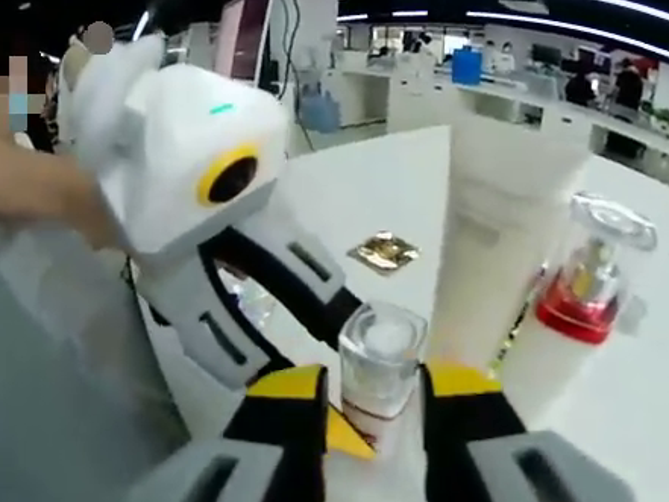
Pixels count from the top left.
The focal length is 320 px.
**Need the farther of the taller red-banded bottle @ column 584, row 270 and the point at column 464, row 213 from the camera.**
the point at column 464, row 213

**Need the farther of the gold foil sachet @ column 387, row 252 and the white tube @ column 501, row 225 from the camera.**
the gold foil sachet

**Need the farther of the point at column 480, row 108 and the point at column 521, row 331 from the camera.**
the point at column 480, row 108

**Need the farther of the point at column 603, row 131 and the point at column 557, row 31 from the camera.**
the point at column 557, row 31

